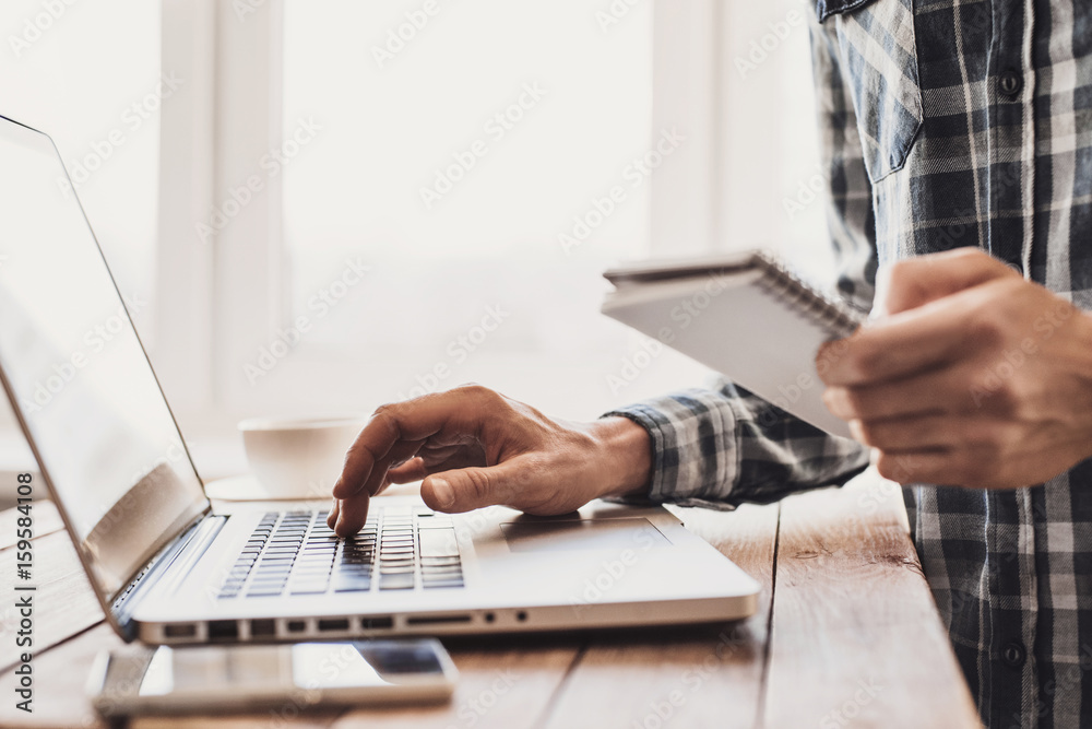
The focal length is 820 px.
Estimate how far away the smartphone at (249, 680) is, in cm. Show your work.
Edge pixels: (86, 682), (454, 666)
Physical size across the line of sight ≈ 15.3 cm
Apparent size = √((454 − 86)² + (682 − 666)²) = 368 px
Distance from the camera = focal length × physical size / apparent size = 820 × 15.3 / 368 = 34.1 cm
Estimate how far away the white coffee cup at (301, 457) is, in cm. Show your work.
Edge pixels: (239, 426), (365, 422)
Physical size across the line of sight ≈ 12.6 cm
Apparent size = √((365 − 239)² + (426 − 422)²) = 126 px
Distance from the camera = focal length × physical size / apparent size = 820 × 12.6 / 126 = 82.0 cm
